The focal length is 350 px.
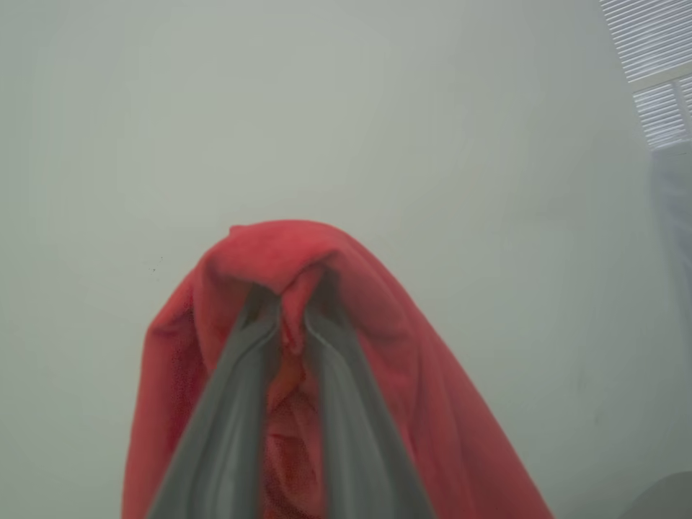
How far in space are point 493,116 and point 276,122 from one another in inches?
15.38

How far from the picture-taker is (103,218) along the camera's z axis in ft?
1.37

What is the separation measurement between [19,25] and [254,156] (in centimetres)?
34.9

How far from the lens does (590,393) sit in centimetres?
68.7

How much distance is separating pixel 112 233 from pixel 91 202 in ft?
0.16

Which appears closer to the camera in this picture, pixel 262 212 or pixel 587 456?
pixel 262 212

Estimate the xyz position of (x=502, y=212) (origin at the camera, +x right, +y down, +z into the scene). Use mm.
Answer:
(270, -82, 639)

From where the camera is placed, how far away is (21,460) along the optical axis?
353mm

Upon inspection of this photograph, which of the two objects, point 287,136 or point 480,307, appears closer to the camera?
point 287,136

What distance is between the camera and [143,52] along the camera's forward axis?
17.42 inches

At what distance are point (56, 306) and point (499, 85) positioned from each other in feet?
2.52

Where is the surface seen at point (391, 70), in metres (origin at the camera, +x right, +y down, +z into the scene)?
(0.075, -0.309, 0.577)

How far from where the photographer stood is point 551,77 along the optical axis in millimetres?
693

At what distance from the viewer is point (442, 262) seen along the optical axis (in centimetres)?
61.3

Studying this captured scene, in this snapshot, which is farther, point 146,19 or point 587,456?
point 587,456

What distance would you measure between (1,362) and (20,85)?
34.4cm

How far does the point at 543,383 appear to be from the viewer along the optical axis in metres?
0.66

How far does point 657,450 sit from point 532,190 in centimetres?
60.9

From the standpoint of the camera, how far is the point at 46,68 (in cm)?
40.2

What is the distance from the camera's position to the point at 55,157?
40.2cm

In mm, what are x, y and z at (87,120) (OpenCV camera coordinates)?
(-334, -180, 416)
